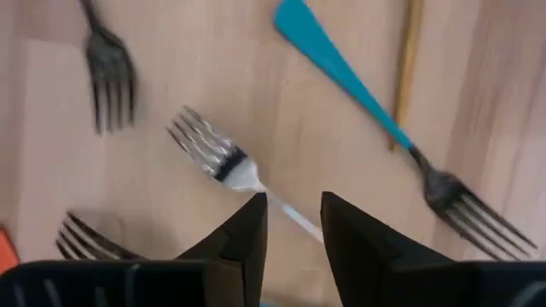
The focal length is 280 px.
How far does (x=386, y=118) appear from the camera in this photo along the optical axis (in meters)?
0.163

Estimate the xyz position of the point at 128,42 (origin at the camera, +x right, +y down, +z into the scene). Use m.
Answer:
(-0.075, -0.059, 0.144)

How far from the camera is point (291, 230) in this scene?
16.6cm

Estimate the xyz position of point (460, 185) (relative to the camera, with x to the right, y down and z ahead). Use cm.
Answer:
(12.1, 1.9, 17.6)

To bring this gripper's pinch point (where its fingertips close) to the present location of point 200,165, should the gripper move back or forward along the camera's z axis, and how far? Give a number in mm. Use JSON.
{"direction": "forward", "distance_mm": 43}

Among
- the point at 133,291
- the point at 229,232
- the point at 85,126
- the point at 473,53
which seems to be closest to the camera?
the point at 133,291

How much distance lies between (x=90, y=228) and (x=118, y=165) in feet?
0.129

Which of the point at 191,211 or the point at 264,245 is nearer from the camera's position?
the point at 264,245

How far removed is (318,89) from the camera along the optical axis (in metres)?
0.159

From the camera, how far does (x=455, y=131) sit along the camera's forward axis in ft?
0.562

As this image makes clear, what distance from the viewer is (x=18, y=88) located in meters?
0.141

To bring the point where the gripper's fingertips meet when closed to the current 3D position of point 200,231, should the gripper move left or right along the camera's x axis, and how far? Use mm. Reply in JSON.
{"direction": "left", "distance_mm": 51}

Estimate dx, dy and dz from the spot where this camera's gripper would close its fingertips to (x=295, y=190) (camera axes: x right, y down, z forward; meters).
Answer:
(0.004, 0.002, 0.055)

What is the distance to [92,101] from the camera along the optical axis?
145 millimetres

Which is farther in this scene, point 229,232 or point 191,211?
point 191,211

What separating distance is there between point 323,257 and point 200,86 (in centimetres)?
12.5

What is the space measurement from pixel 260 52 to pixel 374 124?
0.078 meters

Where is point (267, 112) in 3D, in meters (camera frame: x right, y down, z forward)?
(-0.002, -0.024, 0.157)

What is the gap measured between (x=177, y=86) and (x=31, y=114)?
3.00 inches

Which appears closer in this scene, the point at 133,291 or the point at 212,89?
the point at 133,291

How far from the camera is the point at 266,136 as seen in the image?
158 mm

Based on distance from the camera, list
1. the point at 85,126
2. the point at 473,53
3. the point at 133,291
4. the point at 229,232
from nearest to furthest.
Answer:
the point at 133,291
the point at 229,232
the point at 85,126
the point at 473,53

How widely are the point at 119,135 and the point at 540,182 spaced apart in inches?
10.41

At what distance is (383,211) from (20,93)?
0.695 feet

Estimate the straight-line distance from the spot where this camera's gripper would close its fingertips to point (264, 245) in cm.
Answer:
2.6

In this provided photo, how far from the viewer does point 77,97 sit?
0.474ft

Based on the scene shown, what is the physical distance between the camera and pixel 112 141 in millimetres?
149
